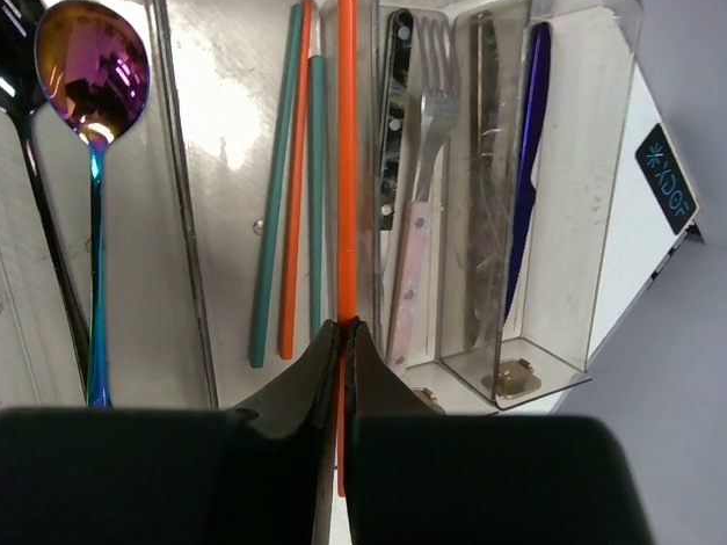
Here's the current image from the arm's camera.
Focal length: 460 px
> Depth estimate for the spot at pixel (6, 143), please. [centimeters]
About 18.6cm.
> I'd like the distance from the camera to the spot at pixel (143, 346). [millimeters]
About 235mm.
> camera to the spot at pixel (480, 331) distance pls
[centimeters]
About 27.8cm.
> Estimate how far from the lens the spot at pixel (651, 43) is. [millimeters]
About 309mm.
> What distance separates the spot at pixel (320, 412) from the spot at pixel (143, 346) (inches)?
About 7.5in.
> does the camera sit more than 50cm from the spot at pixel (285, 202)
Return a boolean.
False
